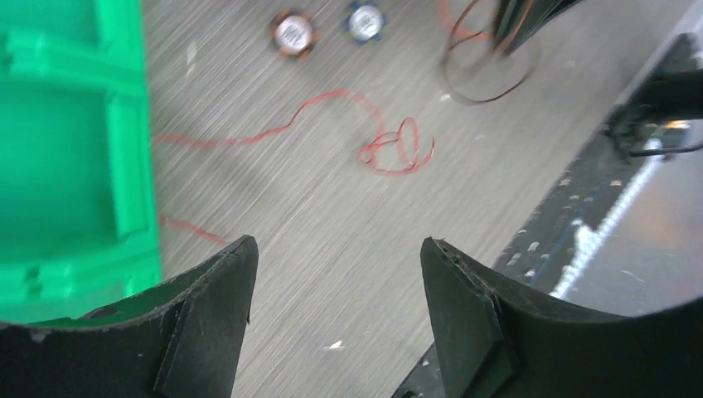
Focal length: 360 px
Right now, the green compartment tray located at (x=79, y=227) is 230 mm from the gripper tips.
